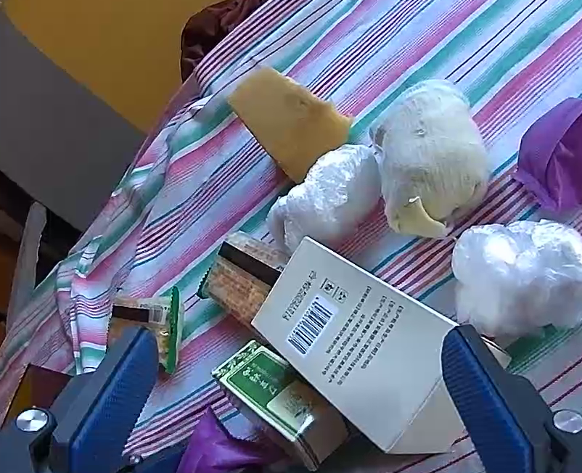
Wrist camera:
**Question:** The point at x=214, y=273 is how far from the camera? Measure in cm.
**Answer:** 30.5 cm.

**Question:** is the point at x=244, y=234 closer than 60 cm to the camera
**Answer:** Yes

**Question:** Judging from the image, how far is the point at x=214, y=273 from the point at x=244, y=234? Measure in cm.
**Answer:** It comes to 3.5 cm.

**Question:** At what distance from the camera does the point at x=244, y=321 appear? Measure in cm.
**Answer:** Its depth is about 26.9 cm.

